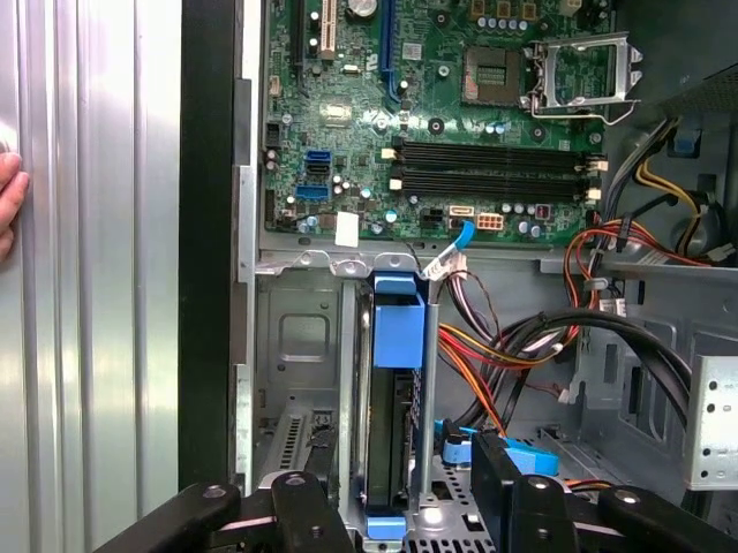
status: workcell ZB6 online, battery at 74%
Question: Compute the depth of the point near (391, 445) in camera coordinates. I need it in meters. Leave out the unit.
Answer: 0.201

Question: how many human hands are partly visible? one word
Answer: One

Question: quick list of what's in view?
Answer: Open computer case, green motherboard, cables, blue plastic parts, ribbed metal surface, fingertips, black gripper

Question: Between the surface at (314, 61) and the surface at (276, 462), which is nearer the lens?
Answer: surface at (276, 462)

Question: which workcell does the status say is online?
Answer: Workcell ZB6 is online.

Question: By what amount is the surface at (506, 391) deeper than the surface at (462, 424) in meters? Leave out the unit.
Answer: 0.071

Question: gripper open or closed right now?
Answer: The gripper is open.

